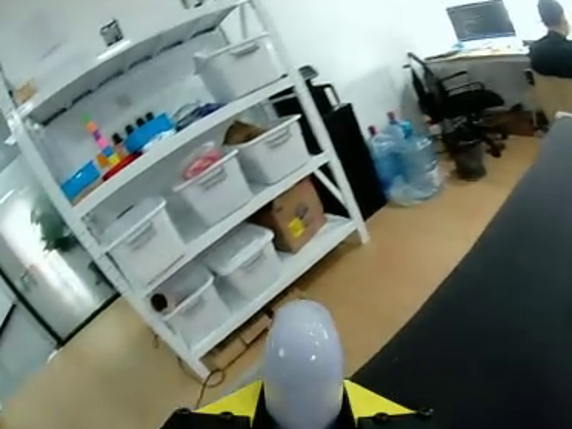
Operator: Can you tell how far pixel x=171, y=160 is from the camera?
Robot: 5.2 feet
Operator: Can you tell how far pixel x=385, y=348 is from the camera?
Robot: 1.0 feet
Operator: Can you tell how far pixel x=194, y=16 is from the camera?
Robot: 3.9 feet
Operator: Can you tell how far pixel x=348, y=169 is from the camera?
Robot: 6.0 feet
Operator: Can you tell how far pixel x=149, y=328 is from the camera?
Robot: 6.6 feet
